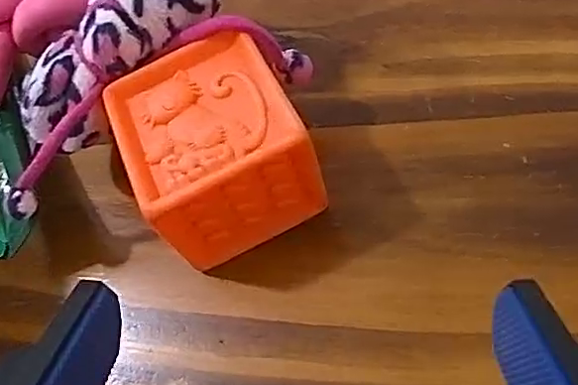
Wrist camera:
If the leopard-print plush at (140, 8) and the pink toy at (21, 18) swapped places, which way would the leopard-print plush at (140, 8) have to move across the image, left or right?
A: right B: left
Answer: B
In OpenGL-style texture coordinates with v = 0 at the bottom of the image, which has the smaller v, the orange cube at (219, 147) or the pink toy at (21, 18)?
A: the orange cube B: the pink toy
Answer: A
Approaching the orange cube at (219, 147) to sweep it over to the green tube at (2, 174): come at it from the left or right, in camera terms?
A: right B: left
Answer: A
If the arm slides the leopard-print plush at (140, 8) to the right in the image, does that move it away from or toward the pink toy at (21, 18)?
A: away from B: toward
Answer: A
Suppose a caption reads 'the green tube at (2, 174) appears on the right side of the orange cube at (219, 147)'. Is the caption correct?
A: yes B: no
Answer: B
